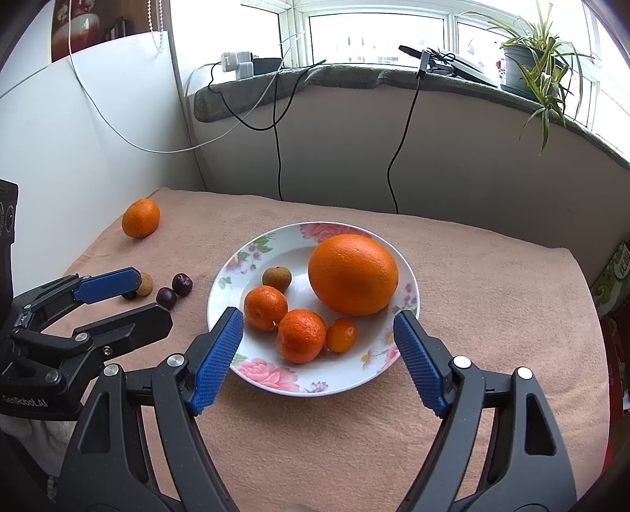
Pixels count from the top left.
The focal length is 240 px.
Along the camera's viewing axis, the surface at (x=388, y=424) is 13 centimetres out.
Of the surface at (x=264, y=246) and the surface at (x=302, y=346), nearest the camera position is the surface at (x=302, y=346).
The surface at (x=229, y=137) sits 48 centimetres from the camera.
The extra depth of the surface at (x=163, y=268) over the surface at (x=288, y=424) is 14 centimetres.
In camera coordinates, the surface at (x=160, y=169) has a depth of 46 centimetres.
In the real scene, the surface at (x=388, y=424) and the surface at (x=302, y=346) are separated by 9 centimetres, point to point.
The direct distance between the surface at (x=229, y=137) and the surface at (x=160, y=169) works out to 18 centimetres.
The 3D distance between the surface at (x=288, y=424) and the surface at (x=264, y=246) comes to 17 centimetres.
